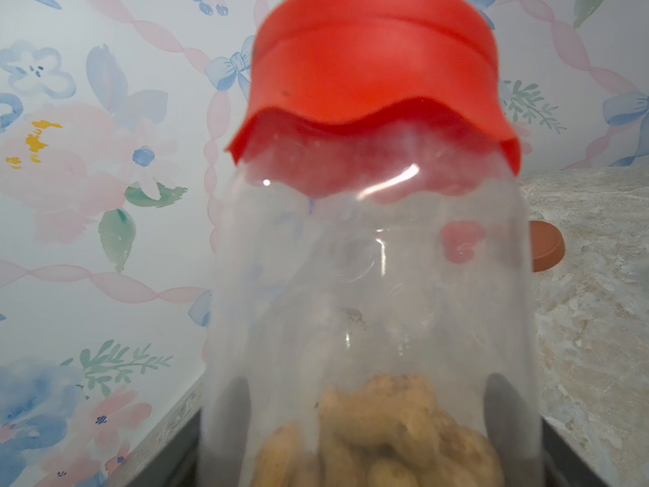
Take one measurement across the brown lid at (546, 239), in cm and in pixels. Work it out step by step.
Actual size: about 6.5 cm
Edge pixels: (545, 222), (550, 267)
Size in the image = sqrt((550 - 545)^2 + (267 - 222)^2) = 45 px
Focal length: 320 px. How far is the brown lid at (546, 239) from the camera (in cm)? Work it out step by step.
Distance = focal length * actual size / size in the image = 320 * 6.5 / 45 = 46.2 cm
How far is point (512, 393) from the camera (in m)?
0.07
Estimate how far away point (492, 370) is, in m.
0.07
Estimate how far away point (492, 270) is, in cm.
7.9
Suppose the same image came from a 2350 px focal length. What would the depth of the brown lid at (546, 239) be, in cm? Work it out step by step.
Distance = focal length * actual size / size in the image = 2350 * 6.5 / 45 = 339.4 cm
